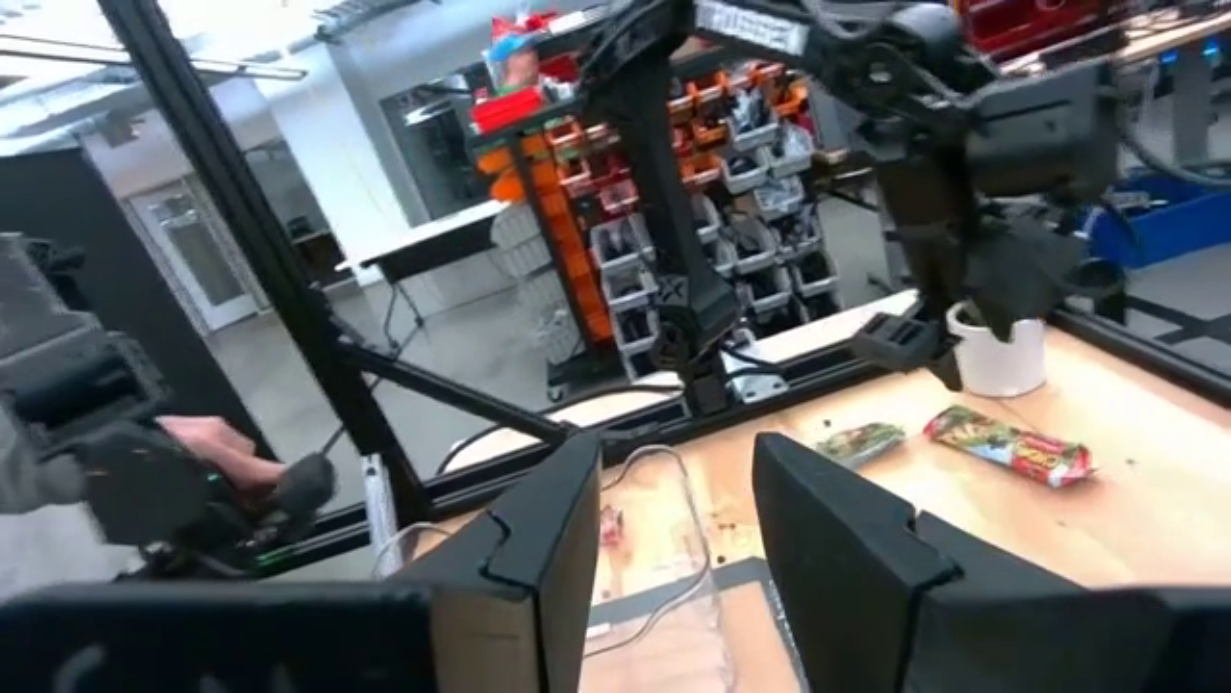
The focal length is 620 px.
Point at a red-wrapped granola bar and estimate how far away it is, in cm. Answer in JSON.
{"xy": [1045, 459], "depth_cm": 46.5}
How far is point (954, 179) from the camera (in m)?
0.389
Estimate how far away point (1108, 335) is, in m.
0.580
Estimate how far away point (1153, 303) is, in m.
2.065
